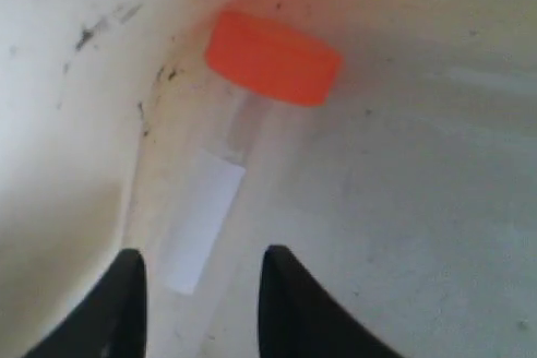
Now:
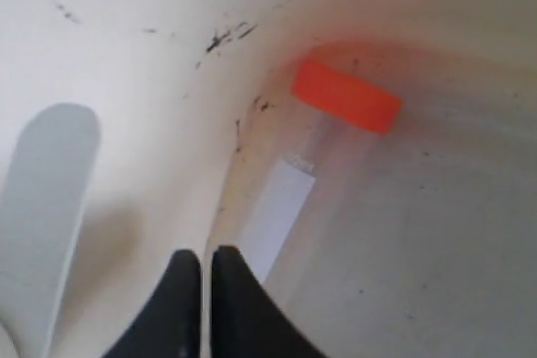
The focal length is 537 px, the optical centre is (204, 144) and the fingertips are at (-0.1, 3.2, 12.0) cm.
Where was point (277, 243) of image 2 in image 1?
[207, 245]
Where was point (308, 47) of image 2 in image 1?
[219, 4]
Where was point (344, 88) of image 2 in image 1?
[270, 56]
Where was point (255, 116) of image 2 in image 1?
[162, 88]
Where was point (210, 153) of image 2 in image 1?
[111, 151]
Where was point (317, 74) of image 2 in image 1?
[235, 40]
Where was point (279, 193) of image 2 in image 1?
[204, 186]
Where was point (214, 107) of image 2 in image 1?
[107, 101]
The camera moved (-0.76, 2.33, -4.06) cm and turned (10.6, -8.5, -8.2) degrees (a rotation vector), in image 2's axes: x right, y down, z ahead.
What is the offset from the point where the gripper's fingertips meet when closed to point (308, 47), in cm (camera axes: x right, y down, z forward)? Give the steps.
Same point in image 1: (219, 4)
Lens distortion: small
With the camera's turn undone = (219, 4) rotated by (-10.6, 8.5, 8.2) degrees = (311, 114)
Shift in y = 114 - 47 = 67 px
Pixels from centre = 114 - 144 = -30 px
Depth = (focal length * move down - pixels from centre * move ahead) / shift = (537 * 2.33 - (-30) * (-4.06)) / 67 = (1251.21 - 121.8) / 67 = 1129.41 / 67 = 16.9 cm
Right of the camera = (x - centre x) * depth / focal length = (308 - 204) * 16.9 / 537 = 3.3 cm
Down from the camera = (y - centre y) * depth / focal length = (47 - 144) * 16.9 / 537 = -3.1 cm
Offset = (right, down, depth) - fingertips = (3.3, -3.1, 16.9) - (-0.1, 3.2, 12.0) = (3.4, -6.3, 4.9) cm
Between the fingers? no
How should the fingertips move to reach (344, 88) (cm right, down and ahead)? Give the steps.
Same point in image 1: (270, 56)
Lens distortion: small
With the camera's turn undone = (270, 56) rotated by (-10.6, 8.5, 8.2) degrees = (357, 171)
Shift in y = 171 - 88 = 83 px
Pixels from centre = 171 - 144 = 27 px
Depth = (focal length * move down - pixels from centre * move ahead) / shift = (537 * 2.33 - 27 * (-4.06)) / 83 = (1251.21 - (-109.62)) / 83 = 1360.83 / 83 = 16.4 cm
Right of the camera = (x - centre x) * depth / focal length = (344 - 204) * 16.4 / 537 = 4.3 cm
Down from the camera = (y - centre y) * depth / focal length = (88 - 144) * 16.4 / 537 = -1.7 cm
Offset = (right, down, depth) - fingertips = (4.3, -1.7, 16.4) - (-0.1, 3.2, 12.0) = (4.4, -4.9, 4.4) cm
Between the fingers? no
